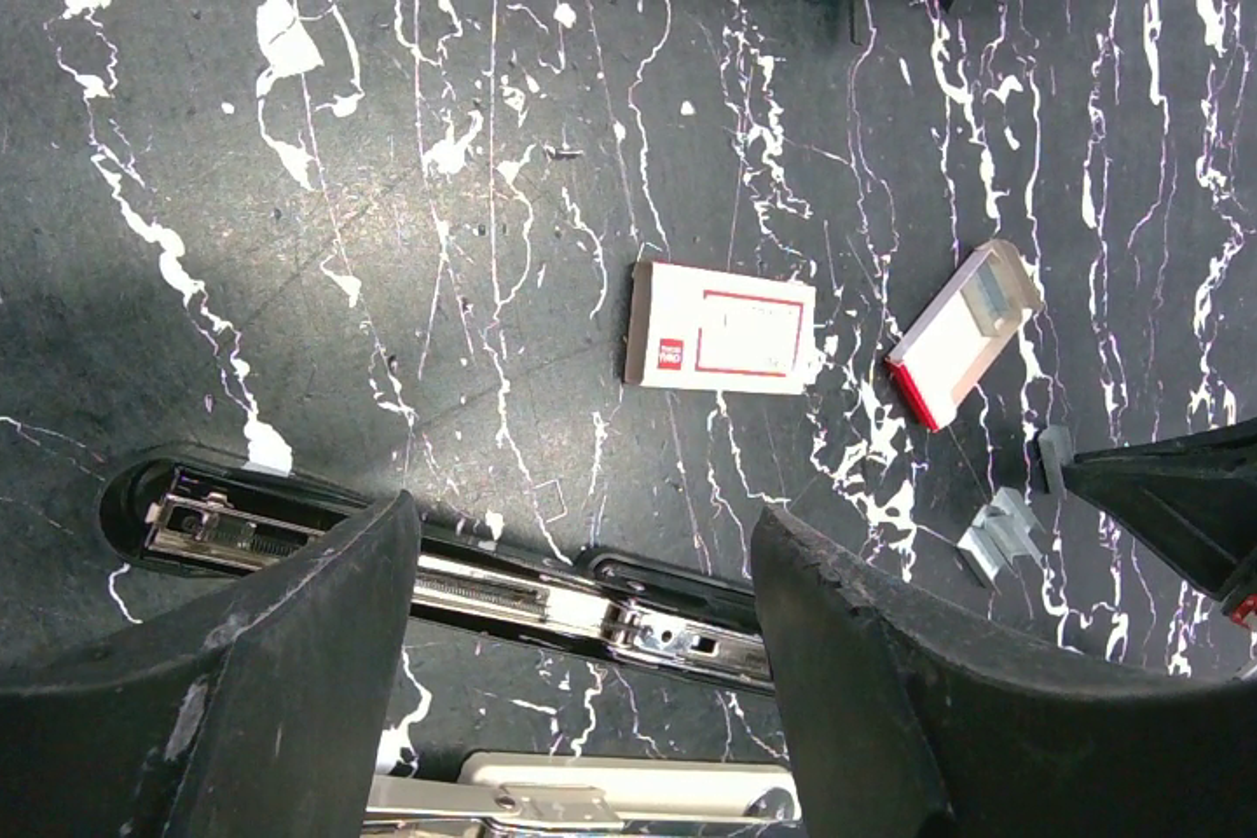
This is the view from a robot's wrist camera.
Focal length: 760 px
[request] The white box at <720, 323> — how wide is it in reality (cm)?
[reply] 3.8
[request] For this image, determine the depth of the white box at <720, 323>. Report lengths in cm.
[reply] 24.9
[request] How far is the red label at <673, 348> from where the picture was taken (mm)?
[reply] 242
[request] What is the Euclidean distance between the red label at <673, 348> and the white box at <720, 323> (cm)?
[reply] 2.0
